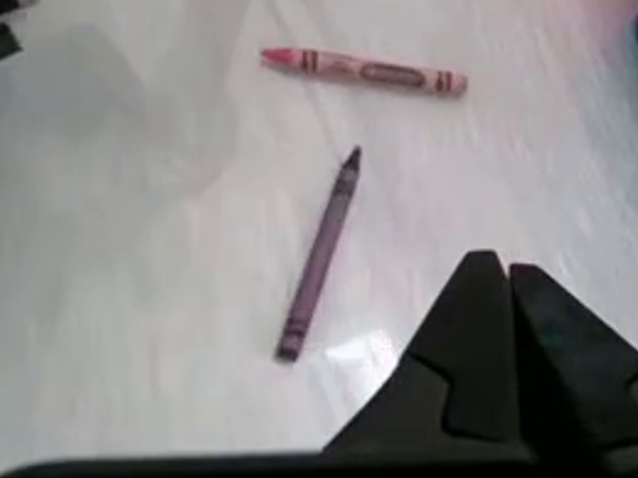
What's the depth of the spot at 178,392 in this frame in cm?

It's 31.0 cm away.

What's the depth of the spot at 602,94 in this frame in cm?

It's 37.4 cm away.

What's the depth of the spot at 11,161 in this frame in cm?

It's 32.6 cm away.

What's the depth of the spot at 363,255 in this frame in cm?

It's 33.8 cm away.

